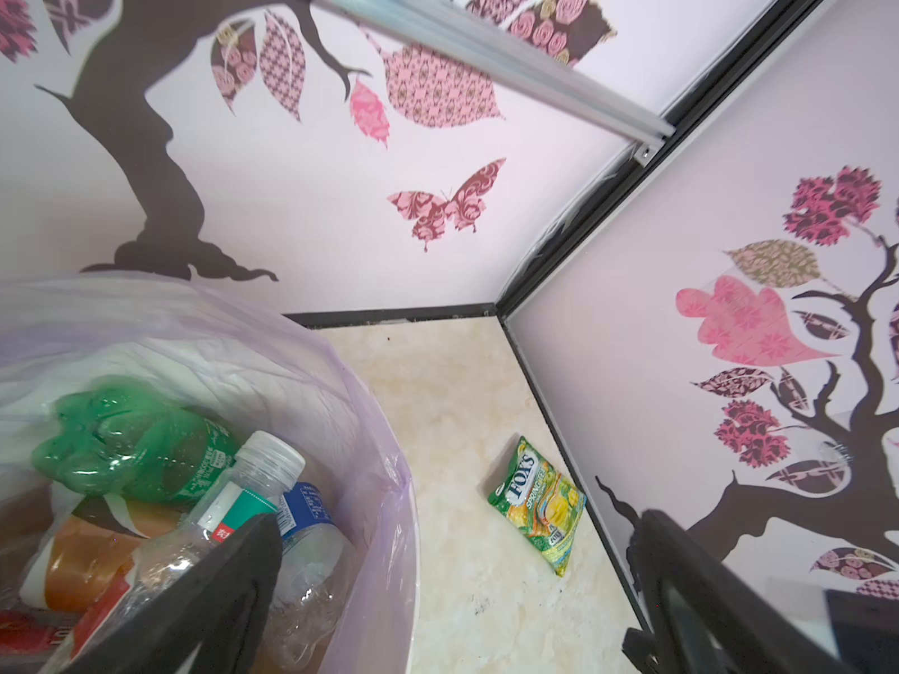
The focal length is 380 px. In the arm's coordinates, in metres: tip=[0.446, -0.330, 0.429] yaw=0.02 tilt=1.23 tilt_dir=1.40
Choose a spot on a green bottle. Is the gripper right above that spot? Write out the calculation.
Green bottle: pixel (135, 447)
Spot straight below the gripper: (298, 616)
Error right in the image ≈ -0.116 m
Error up in the image ≈ 0.079 m
Image right, in the arm's axes = (cos(yaw), sin(yaw)) = (cos(0.02), sin(0.02)) = (1.000, 0.020)
Image up, in the arm's axes = (-sin(yaw), cos(yaw)) = (-0.020, 1.000)
Move = error right × image right + error up × image up = -0.116 × (1.000, 0.020) + 0.079 × (-0.020, 1.000) = (-0.118, 0.077) m
Target = tip + move = (0.446, -0.330) + (-0.118, 0.077) = (0.328, -0.253) m
Distance to move = √((-0.118)² + 0.077²) = 0.141 m
Lined up (within 0.02 m)? 0.141 ≥ 0.02, so no
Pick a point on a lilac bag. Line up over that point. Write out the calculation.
Lilac bag: pixel (8, 345)
Spot straight below the gripper: (298, 616)
Error right in the image ≈ -0.179 m
Error up in the image ≈ 0.100 m
Image right, in the arm's axes = (cos(yaw), sin(yaw)) = (cos(0.02), sin(0.02)) = (1.000, 0.020)
Image up, in the arm's axes = (-sin(yaw), cos(yaw)) = (-0.020, 1.000)
Move = error right × image right + error up × image up = -0.179 × (1.000, 0.020) + 0.100 × (-0.020, 1.000) = (-0.181, 0.096) m
Target = tip + move = (0.446, -0.330) + (-0.181, 0.096) = (0.265, -0.234) m
Distance to move = √((-0.181)² + 0.096²) = 0.205 m
Lined up to begin with (within 0.02 m)? 0.205 ≥ 0.02, so no
